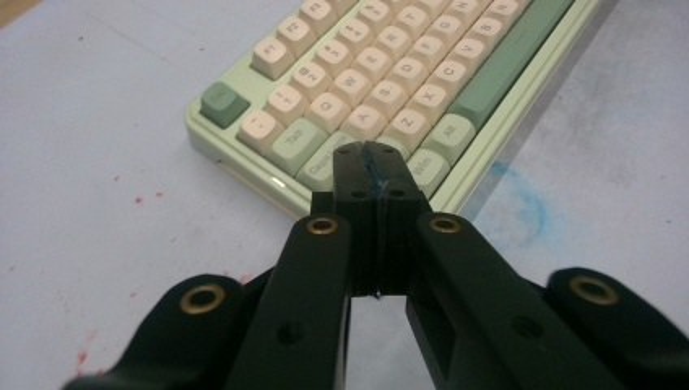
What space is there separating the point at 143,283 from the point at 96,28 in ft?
0.730

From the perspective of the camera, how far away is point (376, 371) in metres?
0.147

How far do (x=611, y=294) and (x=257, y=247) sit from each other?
14.7 centimetres

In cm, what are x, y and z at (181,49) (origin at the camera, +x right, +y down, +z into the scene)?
(-11.7, -10.5, 25.2)

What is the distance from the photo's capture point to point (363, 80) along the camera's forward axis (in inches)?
7.02

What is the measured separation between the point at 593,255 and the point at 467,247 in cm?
12.5

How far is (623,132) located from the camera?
0.183 m

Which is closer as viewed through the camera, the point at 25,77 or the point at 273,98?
the point at 273,98

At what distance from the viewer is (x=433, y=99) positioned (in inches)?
6.65

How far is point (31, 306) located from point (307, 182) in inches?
6.07

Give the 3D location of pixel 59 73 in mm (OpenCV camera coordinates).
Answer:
(-207, -88, 254)

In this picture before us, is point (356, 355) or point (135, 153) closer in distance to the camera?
point (356, 355)

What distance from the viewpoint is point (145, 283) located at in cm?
17.5

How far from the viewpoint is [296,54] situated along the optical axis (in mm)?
192

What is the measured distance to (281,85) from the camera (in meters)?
0.186

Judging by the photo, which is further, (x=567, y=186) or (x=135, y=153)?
(x=135, y=153)

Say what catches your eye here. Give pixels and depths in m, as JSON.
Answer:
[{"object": "keyboard", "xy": [390, 90], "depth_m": 0.174}]

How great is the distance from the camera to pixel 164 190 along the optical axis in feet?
0.653
